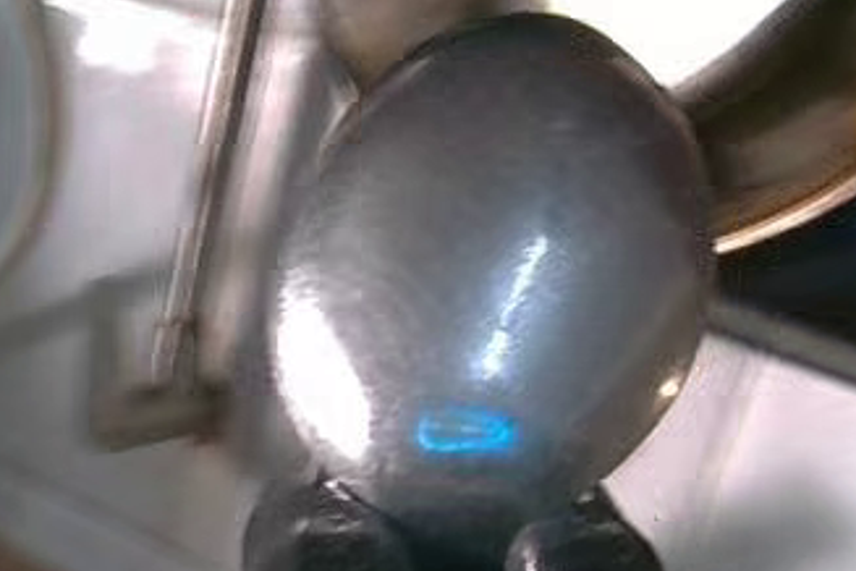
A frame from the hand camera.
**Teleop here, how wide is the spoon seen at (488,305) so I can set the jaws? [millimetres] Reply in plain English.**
The spoon seen at (488,305) is approximately 36 millimetres in width.

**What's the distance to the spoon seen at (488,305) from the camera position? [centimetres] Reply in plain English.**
In this image, the depth of the spoon seen at (488,305) is roughly 8.7 centimetres.

